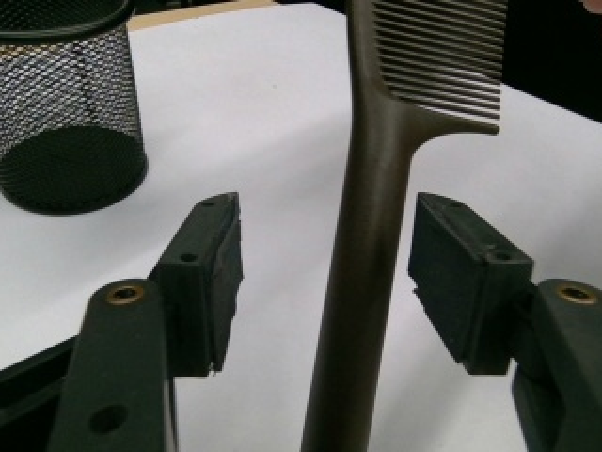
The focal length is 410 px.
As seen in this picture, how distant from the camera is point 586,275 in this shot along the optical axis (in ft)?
0.813

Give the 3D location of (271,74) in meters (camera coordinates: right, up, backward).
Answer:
(-0.027, 0.142, -0.381)

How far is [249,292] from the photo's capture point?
20.4 centimetres

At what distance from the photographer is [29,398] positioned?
0.204ft

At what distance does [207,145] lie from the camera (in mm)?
287

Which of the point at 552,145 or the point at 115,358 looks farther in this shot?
the point at 552,145

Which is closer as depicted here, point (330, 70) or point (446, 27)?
point (446, 27)

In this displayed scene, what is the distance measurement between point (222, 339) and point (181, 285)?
0.018 m

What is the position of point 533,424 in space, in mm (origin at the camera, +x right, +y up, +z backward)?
(39, -33, -68)

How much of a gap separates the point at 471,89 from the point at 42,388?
13.1cm

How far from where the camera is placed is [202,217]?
0.095 meters

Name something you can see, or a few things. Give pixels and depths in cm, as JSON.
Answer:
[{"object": "cup", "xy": [44, 104], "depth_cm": 18.2}, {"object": "handle", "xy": [367, 262], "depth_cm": 9.5}]

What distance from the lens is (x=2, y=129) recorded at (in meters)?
0.188

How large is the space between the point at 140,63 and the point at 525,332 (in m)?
0.380

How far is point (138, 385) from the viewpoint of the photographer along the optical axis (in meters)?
0.053

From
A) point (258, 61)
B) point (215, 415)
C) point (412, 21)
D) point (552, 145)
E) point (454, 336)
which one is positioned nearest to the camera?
point (454, 336)

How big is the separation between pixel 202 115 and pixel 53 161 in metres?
0.132

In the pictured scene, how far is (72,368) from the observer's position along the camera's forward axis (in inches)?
2.18
